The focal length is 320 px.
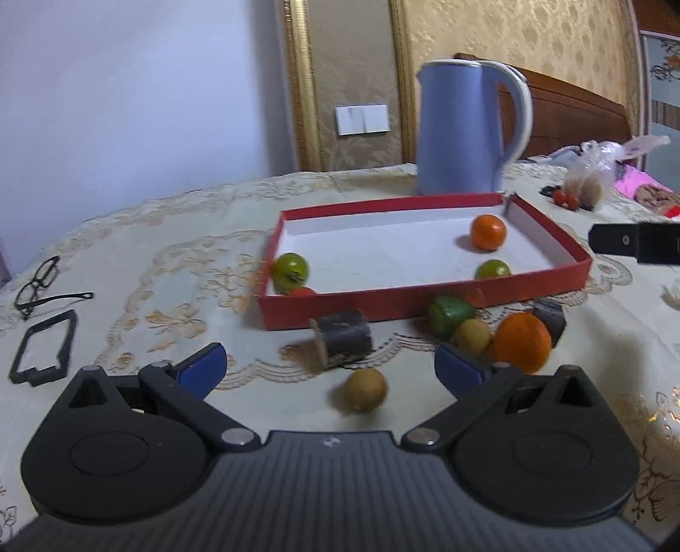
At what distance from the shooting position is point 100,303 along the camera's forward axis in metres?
0.30

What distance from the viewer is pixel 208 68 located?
2.525 ft

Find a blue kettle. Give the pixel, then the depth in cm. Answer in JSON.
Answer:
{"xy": [463, 127], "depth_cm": 40.6}

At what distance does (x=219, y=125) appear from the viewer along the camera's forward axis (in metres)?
0.86

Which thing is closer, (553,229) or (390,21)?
(553,229)

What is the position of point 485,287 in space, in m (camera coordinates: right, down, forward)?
(0.123, 0.015, 0.232)

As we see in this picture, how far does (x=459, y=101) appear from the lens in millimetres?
391

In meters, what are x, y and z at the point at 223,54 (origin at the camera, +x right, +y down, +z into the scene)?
(-0.327, -0.653, 0.764)

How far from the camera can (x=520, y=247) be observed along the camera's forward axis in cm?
32.5

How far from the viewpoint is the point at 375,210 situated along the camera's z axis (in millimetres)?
392

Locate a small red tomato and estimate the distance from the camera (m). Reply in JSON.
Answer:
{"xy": [303, 291], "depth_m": 0.252}

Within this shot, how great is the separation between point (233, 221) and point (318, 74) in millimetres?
609

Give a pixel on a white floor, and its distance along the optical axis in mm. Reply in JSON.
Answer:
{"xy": [397, 258], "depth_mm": 327}

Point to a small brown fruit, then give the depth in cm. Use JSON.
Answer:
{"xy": [365, 389], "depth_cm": 17.1}

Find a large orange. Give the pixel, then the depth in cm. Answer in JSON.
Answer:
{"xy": [521, 346], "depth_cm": 16.6}

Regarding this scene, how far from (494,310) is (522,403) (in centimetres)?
18.8

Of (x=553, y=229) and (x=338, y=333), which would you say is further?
(x=553, y=229)

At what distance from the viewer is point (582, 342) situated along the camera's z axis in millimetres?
191

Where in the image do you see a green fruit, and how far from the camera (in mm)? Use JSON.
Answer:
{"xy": [449, 311], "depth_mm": 211}

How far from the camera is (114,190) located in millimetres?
826

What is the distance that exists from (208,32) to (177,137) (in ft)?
1.16

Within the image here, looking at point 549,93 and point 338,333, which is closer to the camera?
point 338,333

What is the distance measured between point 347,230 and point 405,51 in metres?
0.82
